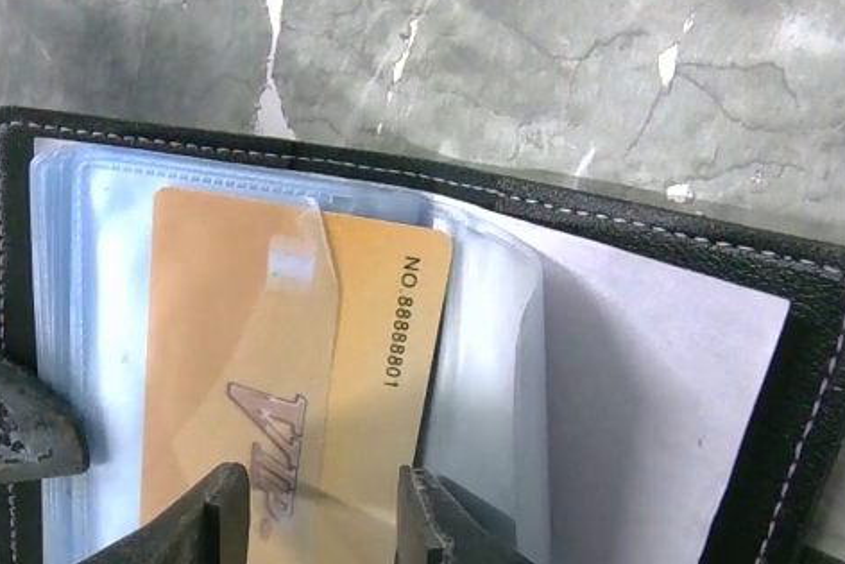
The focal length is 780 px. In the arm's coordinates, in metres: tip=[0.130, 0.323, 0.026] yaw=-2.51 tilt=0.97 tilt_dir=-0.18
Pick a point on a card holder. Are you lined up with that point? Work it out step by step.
Card holder: pixel (836, 285)
Going straight down, the gripper lands at: (322, 485)
Error right in the image ≈ 0.078 m
Error up in the image ≈ 0.043 m
Image right, in the arm's axes = (cos(yaw), sin(yaw)) = (cos(-2.51), sin(-2.51)) = (-0.807, -0.590)
Image up, in the arm's axes = (-sin(yaw), cos(yaw)) = (0.590, -0.807)
Move = error right * image right + error up * image up = 0.078 * (-0.807, -0.590) + 0.043 * (0.590, -0.807) = (-0.038, -0.081) m
Goal = tip + move = (0.130, 0.323) + (-0.038, -0.081) = (0.092, 0.242) m
Length of the move = sqrt((-0.038)^2 + (-0.081)^2) = 0.089 m
Lined up (within 0.02 m)? 0.089 >= 0.02, so no
